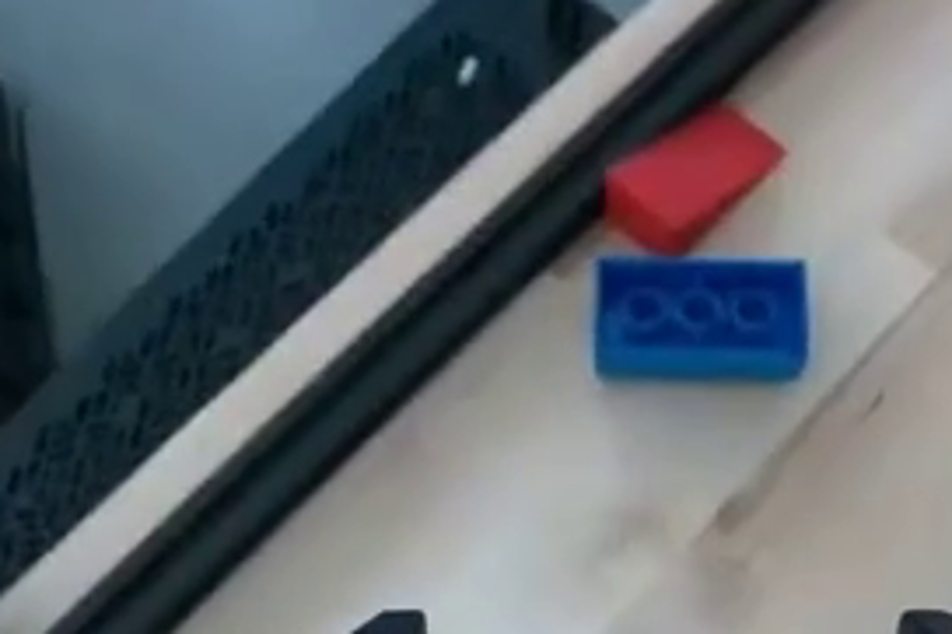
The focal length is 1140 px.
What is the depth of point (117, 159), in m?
1.377
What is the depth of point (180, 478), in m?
0.340
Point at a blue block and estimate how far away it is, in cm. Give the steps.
Pixel: (701, 320)
Endpoints: (596, 316), (806, 321)
Size in pixels = √((806 − 596)² + (321 − 316)²) = 210 px
Real size ≈ 6.4 cm
Distance = focal length × real size / size in pixels = 1140 × 6.4 / 210 = 34.7 cm
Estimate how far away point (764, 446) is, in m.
0.351
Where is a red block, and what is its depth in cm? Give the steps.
Pixel: (677, 183)
Endpoints: (654, 142), (722, 213)
Size in pixels = √((722 − 654)² + (213 − 142)²) = 98 px
Real size ≈ 3.2 cm
Distance = focal length × real size / size in pixels = 1140 × 3.2 / 98 = 37.2 cm
